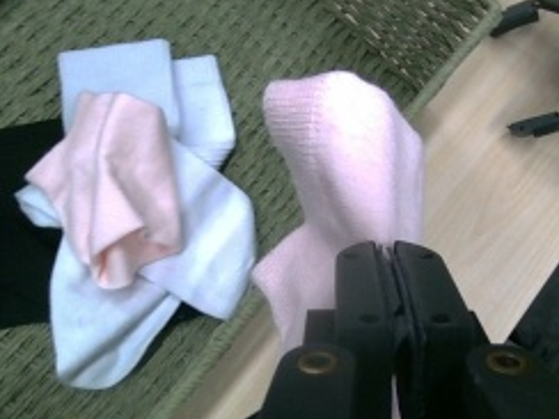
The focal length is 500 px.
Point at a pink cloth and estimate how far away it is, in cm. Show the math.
Pixel: (101, 175)
Edge pixels: (76, 117), (165, 255)
Apparent size = sqrt((165 - 76)**2 + (255 - 117)**2) = 164 px
Actual size ~ 9.1 cm
Depth = focal length * actual size / apparent size = 500 * 9.1 / 164 = 27.7 cm
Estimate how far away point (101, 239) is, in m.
0.261
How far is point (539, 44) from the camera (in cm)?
42.5
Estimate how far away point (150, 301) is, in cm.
29.7
